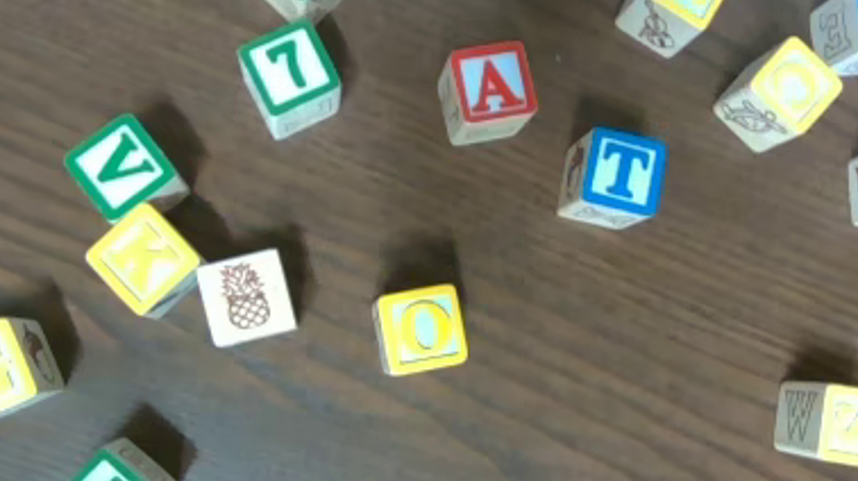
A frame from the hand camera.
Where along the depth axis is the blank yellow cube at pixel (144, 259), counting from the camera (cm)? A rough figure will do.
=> 26
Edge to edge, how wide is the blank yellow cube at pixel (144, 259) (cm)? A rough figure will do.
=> 3
